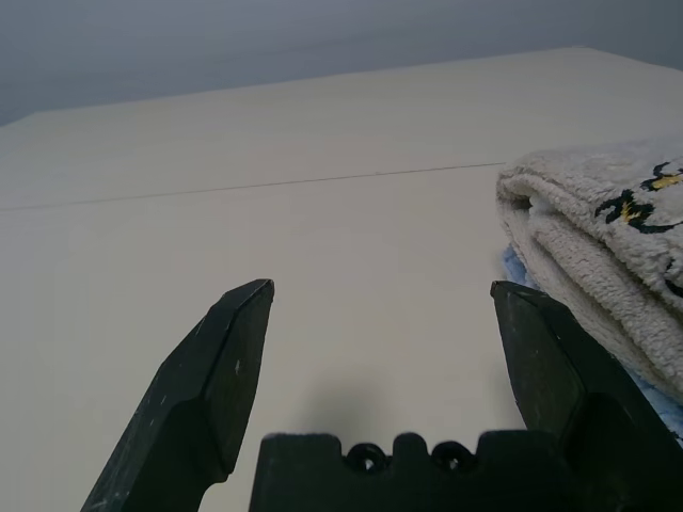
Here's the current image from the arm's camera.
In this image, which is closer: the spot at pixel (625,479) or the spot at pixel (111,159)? the spot at pixel (625,479)
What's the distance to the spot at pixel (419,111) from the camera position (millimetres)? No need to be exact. 561 millimetres
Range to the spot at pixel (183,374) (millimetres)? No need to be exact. 80 millimetres
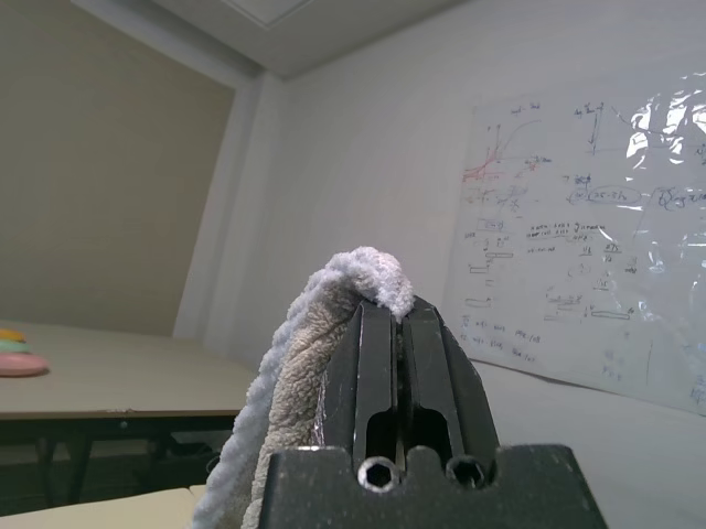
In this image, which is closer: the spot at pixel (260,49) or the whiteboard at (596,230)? the whiteboard at (596,230)
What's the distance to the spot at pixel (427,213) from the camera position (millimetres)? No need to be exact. 1804 millimetres
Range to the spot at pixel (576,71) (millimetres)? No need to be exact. 1452 millimetres
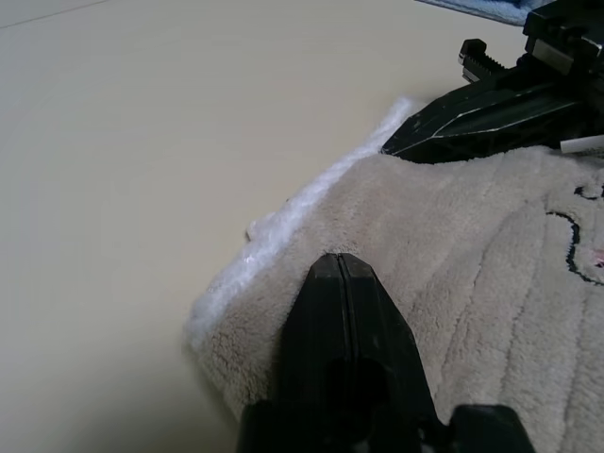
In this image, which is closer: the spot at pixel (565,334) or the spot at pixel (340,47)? the spot at pixel (565,334)
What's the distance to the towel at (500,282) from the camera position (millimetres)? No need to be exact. 157 millimetres
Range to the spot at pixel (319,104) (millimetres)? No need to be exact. 228 millimetres
